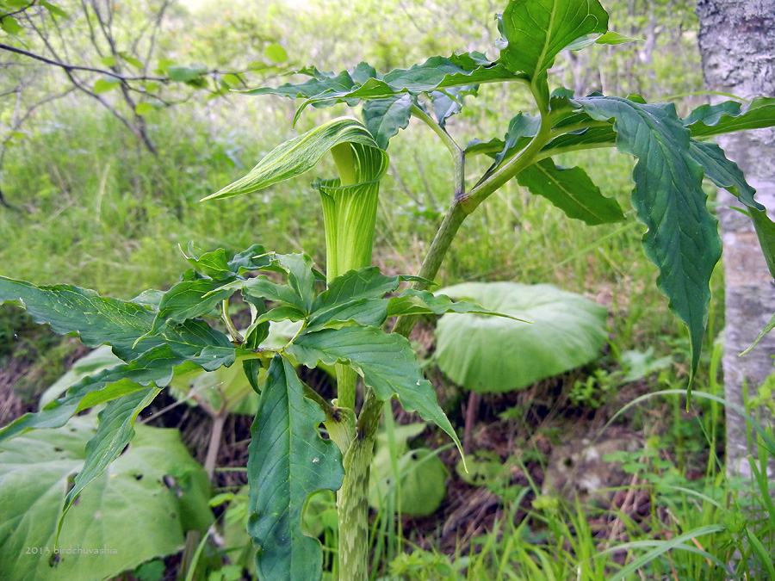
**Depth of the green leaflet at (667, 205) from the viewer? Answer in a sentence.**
From the lens, the green leaflet at (667, 205) is about 0.311 m away.

